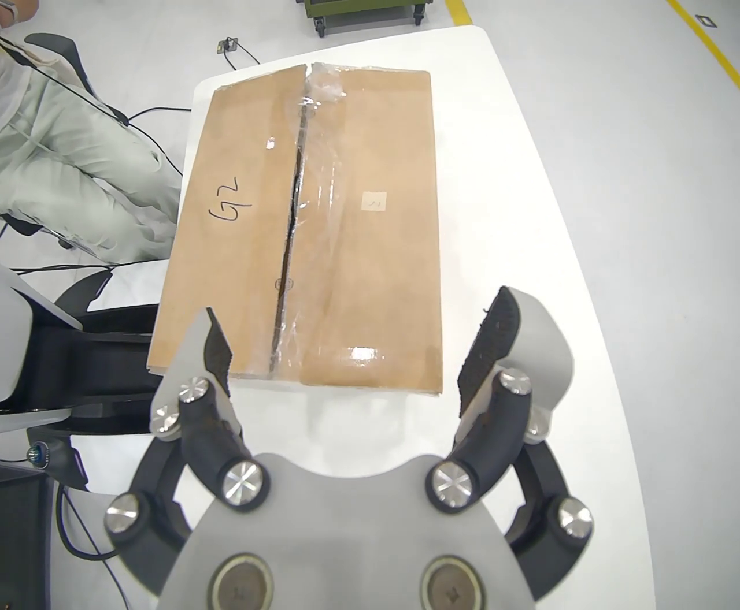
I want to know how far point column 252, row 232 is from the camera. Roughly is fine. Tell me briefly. Depth: 24cm.
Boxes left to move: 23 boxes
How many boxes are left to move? There are 23 boxes left to move.
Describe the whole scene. A taped cardboard box marked with handwriting lies on a white table, with an open two-fingered gripper in front of it. Someone in pale clothing is at the left, near black cables and other dark equipment. The floor is light grey with yellow lines, and part of a green wheeled object shows at the top.
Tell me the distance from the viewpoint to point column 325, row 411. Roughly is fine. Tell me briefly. Close to 35cm.
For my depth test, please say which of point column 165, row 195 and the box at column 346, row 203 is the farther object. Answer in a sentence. Point column 165, row 195 is farther.
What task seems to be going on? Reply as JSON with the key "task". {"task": "handling a cardboard box on a table"}
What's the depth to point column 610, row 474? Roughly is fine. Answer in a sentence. Its depth is about 29cm.
